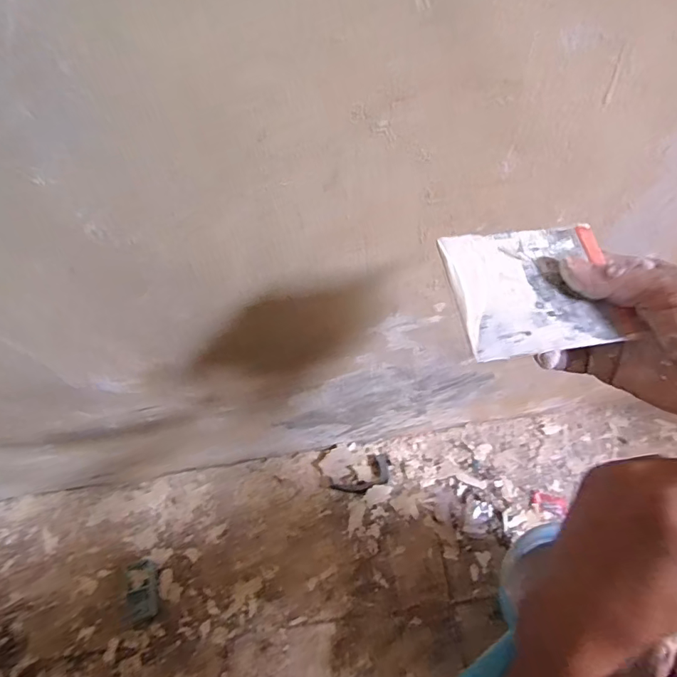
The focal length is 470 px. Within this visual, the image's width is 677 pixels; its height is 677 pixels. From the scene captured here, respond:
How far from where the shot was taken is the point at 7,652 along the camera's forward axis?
25.82 inches

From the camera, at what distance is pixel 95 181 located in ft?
1.005

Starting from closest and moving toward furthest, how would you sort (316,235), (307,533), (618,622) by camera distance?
(618,622) → (316,235) → (307,533)

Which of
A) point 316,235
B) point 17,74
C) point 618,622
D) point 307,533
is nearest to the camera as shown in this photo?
point 618,622

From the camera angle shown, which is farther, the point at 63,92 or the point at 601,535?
the point at 63,92

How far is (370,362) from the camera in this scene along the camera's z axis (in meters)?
0.523

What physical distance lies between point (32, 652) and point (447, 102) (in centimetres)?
82.5

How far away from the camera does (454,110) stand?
294mm

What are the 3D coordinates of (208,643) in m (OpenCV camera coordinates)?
(-0.170, 0.402, 0.630)

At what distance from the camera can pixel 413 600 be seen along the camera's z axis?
0.629m

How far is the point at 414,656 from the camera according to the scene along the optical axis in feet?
1.962

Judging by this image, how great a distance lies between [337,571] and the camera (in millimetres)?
653

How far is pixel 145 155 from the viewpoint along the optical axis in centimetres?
29.4

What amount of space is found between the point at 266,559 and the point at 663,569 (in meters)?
0.573

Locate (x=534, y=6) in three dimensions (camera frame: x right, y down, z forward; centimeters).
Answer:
(10.3, -17.4, 24.6)

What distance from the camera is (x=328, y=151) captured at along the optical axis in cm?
30.6

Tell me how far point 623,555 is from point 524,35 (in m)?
0.271

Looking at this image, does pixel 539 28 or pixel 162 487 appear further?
pixel 162 487

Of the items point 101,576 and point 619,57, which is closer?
point 619,57

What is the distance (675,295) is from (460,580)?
1.709ft

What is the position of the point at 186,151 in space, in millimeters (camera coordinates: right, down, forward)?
(-93, -114, 293)

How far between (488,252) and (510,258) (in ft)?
0.043

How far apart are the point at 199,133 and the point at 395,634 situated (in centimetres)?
62.2
